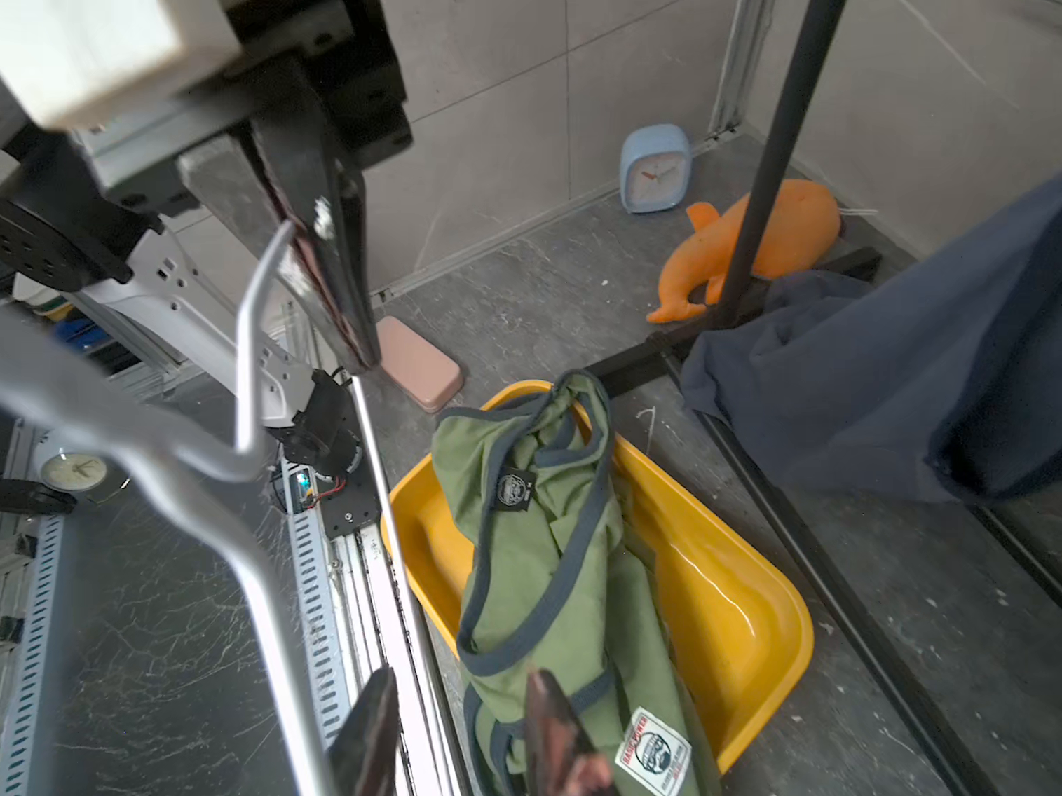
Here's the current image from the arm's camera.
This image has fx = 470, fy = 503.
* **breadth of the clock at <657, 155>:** 3.8 inches
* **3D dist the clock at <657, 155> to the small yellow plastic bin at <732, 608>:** 21.3 inches
